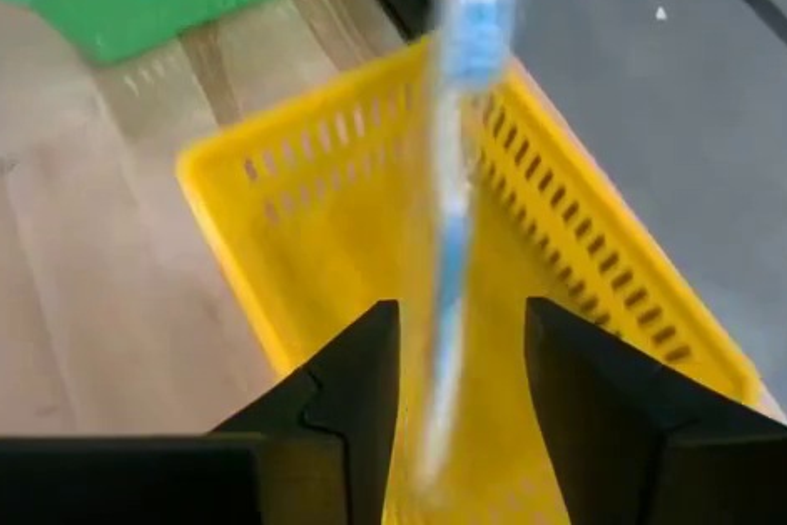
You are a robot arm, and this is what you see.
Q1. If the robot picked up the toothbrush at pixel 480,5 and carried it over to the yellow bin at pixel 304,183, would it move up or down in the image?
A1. down

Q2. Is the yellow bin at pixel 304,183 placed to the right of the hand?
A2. no

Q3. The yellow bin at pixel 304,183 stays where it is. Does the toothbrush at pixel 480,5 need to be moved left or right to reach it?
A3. left

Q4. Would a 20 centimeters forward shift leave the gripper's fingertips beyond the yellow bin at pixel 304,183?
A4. yes

